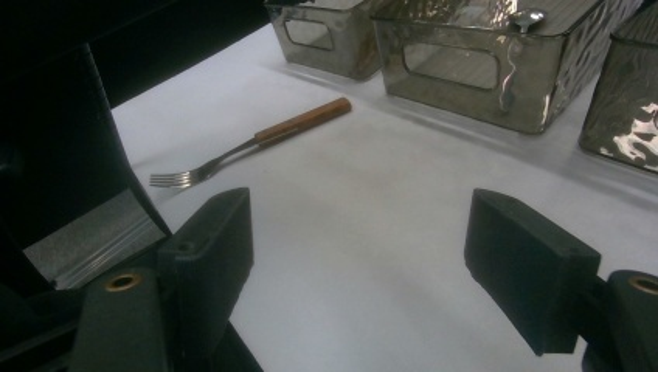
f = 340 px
Q1. depth check: the fork at (249, 144) vs the spot at pixel (81, 127), which is farther
A1. The spot at pixel (81, 127).

Q2. depth check: the spot at pixel (460, 28) vs the spot at pixel (238, 186), which is farther
A2. The spot at pixel (238, 186).

Q3. depth check: the spot at pixel (651, 199) vs the spot at pixel (343, 171), which is farther
A3. The spot at pixel (343, 171).

Q4. depth check: the spot at pixel (584, 312) vs the spot at pixel (297, 239), which is farther
A4. The spot at pixel (297, 239).

Q5. For the log: distance between the spot at pixel (343, 171) and the fork at (249, 144)?
A5. 105 mm.

